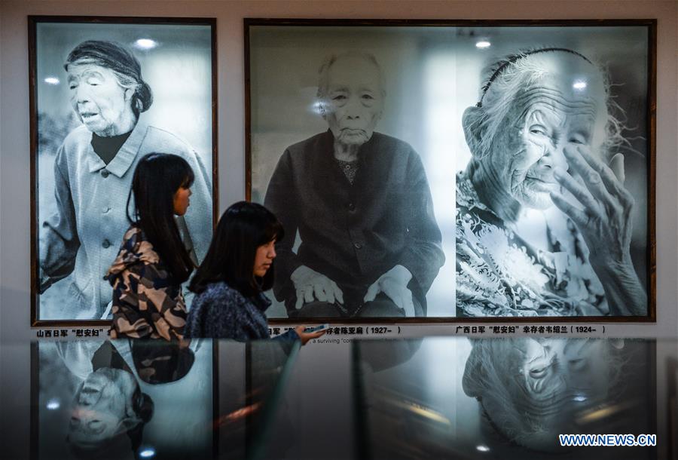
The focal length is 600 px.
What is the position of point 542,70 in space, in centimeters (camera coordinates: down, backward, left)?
(-89, -334, -114)

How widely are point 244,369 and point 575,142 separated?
2.89 metres

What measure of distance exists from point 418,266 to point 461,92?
3.30 feet

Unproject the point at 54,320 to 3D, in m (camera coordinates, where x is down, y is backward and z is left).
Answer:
(0.50, -3.27, 1.56)

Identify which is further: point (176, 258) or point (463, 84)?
point (463, 84)

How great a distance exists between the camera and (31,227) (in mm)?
3252

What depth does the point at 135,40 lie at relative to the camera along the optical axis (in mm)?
3264

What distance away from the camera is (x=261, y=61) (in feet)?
10.8

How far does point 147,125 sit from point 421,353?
2520 millimetres

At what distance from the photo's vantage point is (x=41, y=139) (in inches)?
127

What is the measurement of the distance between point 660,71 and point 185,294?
2956mm

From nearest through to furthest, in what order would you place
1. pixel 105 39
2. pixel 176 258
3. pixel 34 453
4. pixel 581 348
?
1. pixel 34 453
2. pixel 581 348
3. pixel 176 258
4. pixel 105 39

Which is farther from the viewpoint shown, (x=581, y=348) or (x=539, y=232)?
(x=539, y=232)

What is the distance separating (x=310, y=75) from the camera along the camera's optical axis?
330 centimetres

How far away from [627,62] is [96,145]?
2.99 meters

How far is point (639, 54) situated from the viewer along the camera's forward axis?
132 inches

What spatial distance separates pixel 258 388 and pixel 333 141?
2.59 meters

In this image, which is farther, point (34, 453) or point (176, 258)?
point (176, 258)

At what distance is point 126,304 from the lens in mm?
1729

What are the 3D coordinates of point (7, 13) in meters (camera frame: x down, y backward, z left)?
(-1.18, -3.25, 1.81)

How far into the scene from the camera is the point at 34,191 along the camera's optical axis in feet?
10.6

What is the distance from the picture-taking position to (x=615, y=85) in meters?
3.35

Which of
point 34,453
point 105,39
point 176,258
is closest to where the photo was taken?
point 34,453
